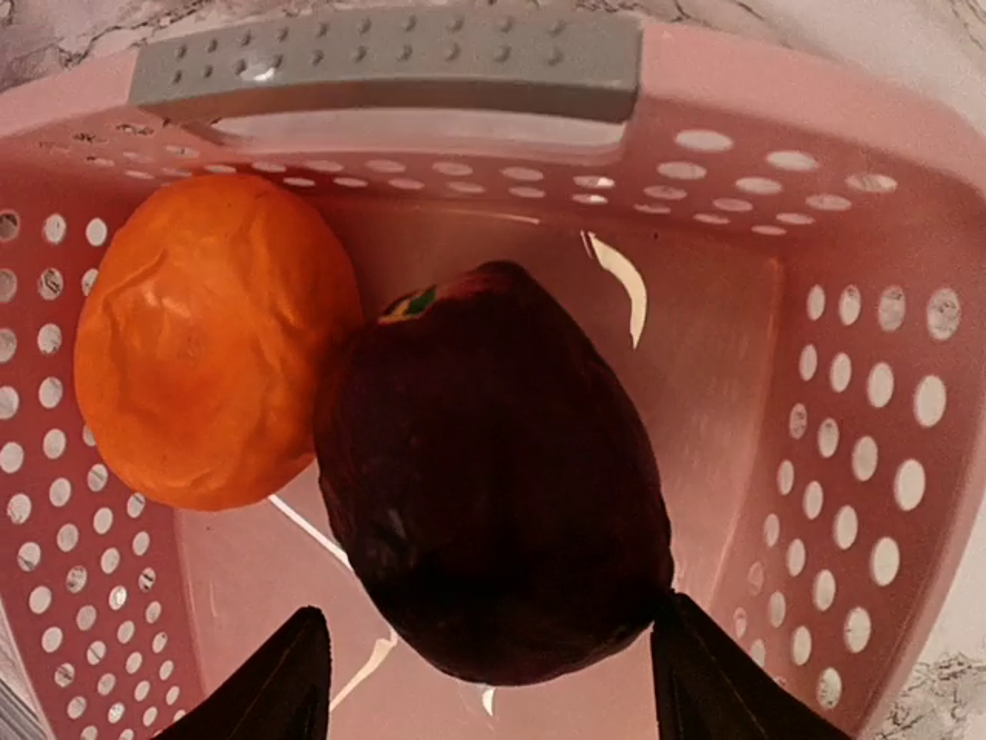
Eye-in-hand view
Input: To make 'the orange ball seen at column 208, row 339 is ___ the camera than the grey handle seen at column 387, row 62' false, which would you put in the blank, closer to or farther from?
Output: closer to
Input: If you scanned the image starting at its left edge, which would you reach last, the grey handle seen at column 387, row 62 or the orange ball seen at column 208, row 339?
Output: the grey handle
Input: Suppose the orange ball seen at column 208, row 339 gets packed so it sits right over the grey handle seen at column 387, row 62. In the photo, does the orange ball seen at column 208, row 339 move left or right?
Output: right
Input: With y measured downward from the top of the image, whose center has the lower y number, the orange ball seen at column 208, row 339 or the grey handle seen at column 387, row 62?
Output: the grey handle
